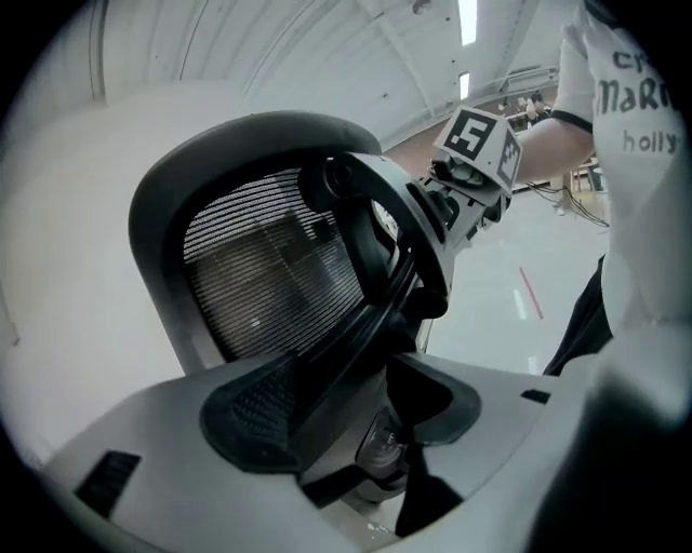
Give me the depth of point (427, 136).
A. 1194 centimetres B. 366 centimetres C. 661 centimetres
B
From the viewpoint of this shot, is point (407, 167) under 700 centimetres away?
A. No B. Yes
B
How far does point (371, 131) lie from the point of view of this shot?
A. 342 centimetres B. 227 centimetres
A
